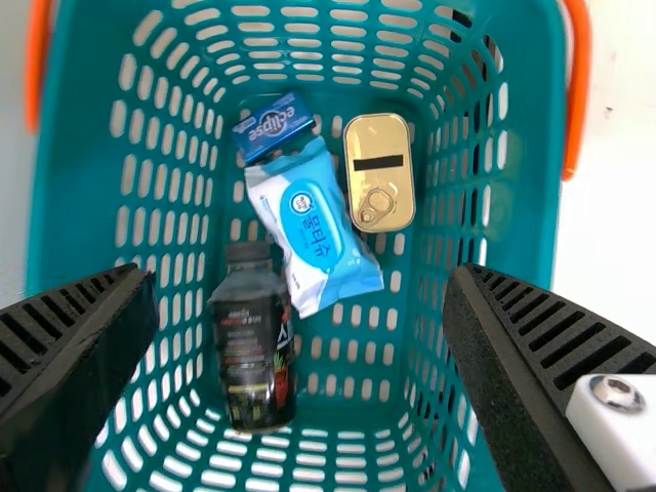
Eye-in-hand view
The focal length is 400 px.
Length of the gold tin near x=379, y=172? 100 mm
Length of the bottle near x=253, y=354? 160 mm
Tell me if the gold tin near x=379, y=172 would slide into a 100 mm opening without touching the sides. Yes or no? yes
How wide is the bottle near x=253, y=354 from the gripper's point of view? 65 mm
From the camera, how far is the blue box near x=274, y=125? 371 mm
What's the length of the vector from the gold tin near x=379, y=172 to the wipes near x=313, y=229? 75 mm
